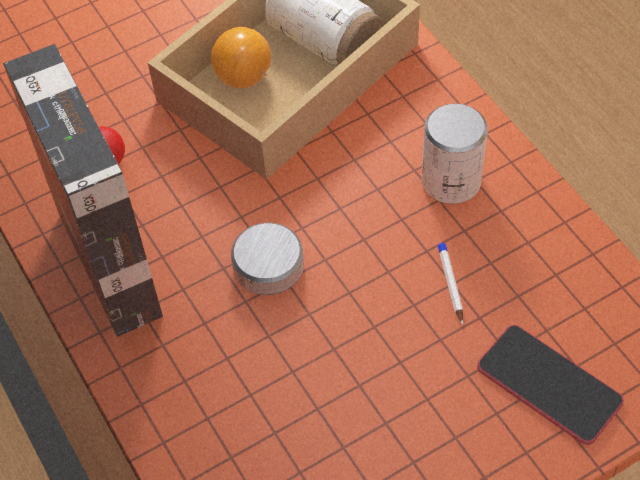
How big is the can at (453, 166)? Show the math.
Actual span: about 12.4 cm
Endpoints: (451, 203), (457, 104)
Span in pixels = sqrt((457 - 451)^2 + (203 - 104)^2) = 99 px
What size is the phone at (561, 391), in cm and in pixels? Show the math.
Actual span: about 15.3 cm
Endpoints: (493, 344), (608, 423)
Span in pixels = sqrt((608 - 493)^2 + (423 - 344)^2) = 140 px
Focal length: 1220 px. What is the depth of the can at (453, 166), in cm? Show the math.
Distance = focal length * actual span / span in pixels = 1220 * 12.4 / 99 = 152.8 cm
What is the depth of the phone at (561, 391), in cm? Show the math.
Distance = focal length * actual span / span in pixels = 1220 * 15.3 / 140 = 133.3 cm
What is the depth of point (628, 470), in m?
2.126
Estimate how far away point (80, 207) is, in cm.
120.2
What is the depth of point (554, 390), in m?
1.343
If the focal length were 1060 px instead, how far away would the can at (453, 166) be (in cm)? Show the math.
Distance = focal length * actual span / span in pixels = 1060 * 12.4 / 99 = 132.8 cm
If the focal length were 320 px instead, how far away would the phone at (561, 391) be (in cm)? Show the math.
Distance = focal length * actual span / span in pixels = 320 * 15.3 / 140 = 35.0 cm
